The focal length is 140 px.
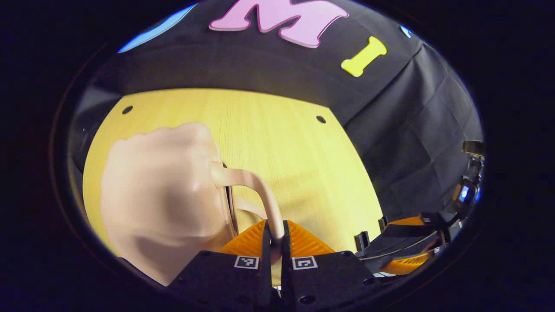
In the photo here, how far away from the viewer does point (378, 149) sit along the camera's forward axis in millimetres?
775

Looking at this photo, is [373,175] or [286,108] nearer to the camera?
[286,108]

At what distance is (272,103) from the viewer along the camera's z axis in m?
0.521

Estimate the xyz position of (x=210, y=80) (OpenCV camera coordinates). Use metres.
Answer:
(-0.242, -0.320, 0.384)

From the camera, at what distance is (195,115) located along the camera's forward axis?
363mm

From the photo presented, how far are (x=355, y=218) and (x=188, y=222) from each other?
1.594 ft

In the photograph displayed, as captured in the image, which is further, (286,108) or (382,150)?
(382,150)

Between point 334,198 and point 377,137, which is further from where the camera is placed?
point 377,137

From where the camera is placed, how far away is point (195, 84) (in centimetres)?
37.8

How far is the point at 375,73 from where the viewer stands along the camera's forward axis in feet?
1.440

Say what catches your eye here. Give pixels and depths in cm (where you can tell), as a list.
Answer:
- small pale-pink hard-shell suitcase [160, 195]
- curved loop handle [262, 193]: 12.7 cm

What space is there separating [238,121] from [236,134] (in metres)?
0.060

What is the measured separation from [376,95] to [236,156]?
85.7 centimetres

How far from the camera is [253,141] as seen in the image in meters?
0.392

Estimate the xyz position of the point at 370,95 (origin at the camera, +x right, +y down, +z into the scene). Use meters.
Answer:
(0.549, -0.420, 0.593)

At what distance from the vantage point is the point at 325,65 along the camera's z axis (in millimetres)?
394

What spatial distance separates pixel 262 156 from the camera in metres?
0.377

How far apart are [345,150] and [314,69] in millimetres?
410
